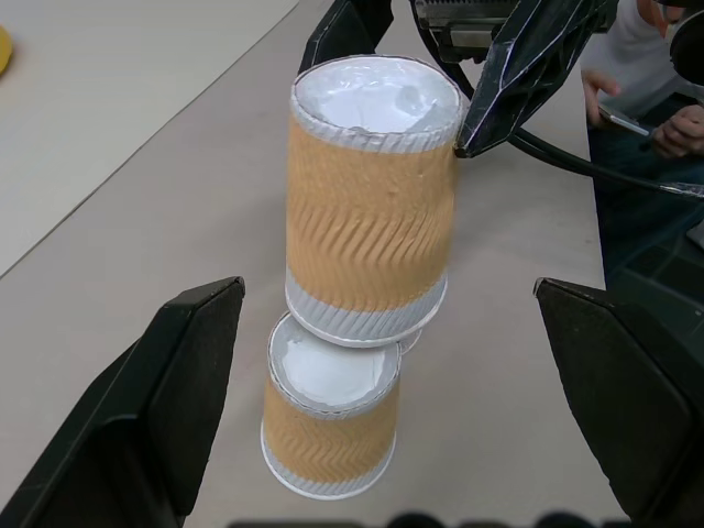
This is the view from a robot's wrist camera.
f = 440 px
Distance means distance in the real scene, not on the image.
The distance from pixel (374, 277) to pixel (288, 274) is 3.7 cm.
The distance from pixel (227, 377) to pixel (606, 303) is 7.5 cm.
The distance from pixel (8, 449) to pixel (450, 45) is 28.5 cm.
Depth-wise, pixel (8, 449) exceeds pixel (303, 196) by 8.8 cm.
